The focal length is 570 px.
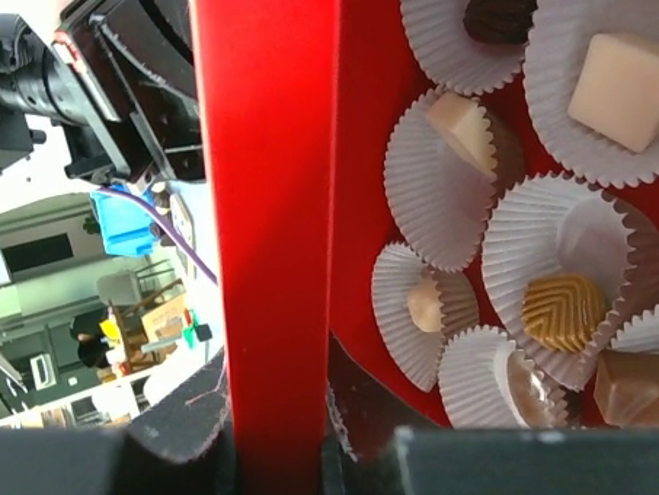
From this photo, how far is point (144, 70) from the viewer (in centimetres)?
24.8

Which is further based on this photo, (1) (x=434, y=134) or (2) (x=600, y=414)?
(1) (x=434, y=134)

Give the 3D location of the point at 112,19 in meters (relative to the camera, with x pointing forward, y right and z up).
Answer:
(0.234, -0.092, 0.097)

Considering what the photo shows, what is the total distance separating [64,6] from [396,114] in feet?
0.51

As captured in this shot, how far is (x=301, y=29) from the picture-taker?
0.157ft

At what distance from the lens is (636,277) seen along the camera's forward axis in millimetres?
172

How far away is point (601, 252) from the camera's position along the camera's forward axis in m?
0.20

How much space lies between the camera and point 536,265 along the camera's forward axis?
0.734 feet

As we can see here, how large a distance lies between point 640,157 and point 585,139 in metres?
0.02

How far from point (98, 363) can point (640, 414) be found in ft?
15.76

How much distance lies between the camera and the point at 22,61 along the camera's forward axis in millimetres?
282

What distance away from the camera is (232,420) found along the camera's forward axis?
0.08 m

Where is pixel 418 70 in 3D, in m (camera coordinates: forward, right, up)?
(0.252, 0.038, 0.077)

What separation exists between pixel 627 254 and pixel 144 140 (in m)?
0.22

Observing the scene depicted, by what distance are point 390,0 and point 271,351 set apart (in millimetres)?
198

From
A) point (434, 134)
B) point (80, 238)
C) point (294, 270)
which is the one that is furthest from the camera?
point (80, 238)

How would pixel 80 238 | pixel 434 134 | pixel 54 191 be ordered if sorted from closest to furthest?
pixel 434 134, pixel 54 191, pixel 80 238

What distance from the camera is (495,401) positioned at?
277 millimetres

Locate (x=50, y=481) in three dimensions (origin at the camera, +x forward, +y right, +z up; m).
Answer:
(0.031, -0.016, -0.013)

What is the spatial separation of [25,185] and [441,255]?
37.5 cm

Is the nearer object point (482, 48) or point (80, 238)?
point (482, 48)

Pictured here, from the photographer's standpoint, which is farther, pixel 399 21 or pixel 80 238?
pixel 80 238

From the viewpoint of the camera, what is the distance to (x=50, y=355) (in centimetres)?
436.5
